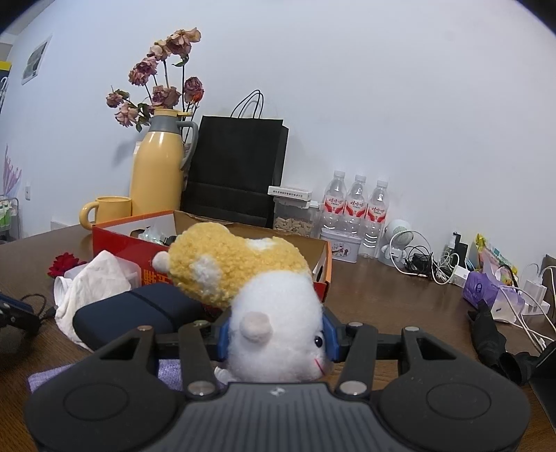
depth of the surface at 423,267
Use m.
The camera is 0.636 m from the surface at 423,267.

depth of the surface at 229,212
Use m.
The camera is 0.683 m from the surface at 229,212.

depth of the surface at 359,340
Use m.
The camera is 0.083 m from the surface at 359,340.

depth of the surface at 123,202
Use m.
The camera is 0.520 m from the surface at 123,202.

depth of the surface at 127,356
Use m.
The camera is 0.074 m from the surface at 127,356.

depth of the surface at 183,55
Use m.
The camera is 0.470 m from the surface at 183,55.

